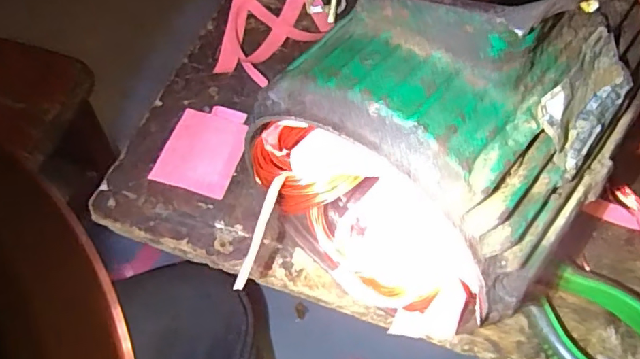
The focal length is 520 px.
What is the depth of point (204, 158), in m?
0.430
